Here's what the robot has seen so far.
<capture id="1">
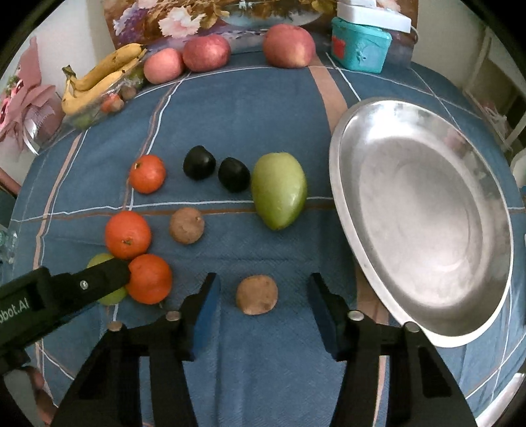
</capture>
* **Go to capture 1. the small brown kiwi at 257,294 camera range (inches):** 4.4
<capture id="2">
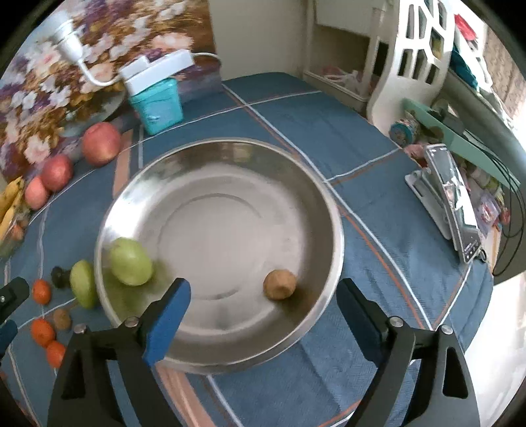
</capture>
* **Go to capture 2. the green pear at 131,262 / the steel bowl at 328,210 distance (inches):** 6.6
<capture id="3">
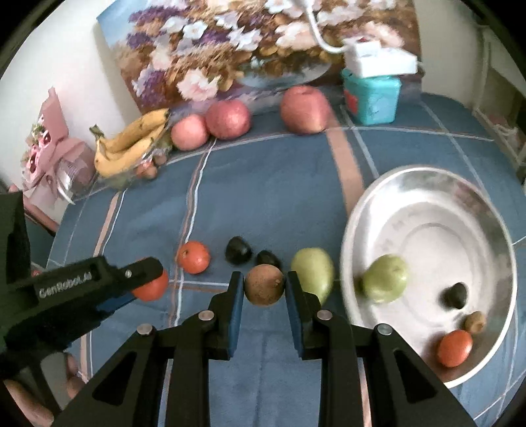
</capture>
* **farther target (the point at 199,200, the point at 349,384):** point at 199,200
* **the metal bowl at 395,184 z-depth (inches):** 6.9
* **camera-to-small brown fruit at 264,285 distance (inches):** 4.4
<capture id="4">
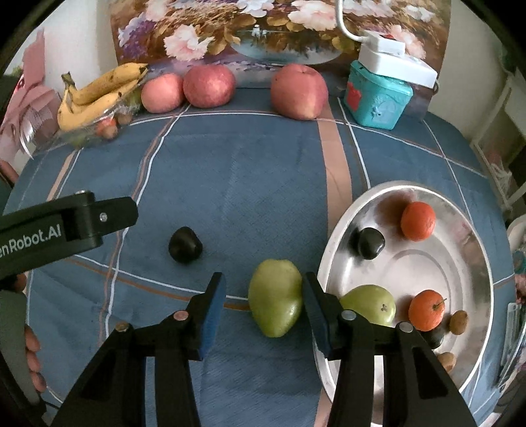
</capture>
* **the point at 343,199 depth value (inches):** 6.8
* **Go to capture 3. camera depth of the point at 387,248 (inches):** 6.8
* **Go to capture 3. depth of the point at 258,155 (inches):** 10.8
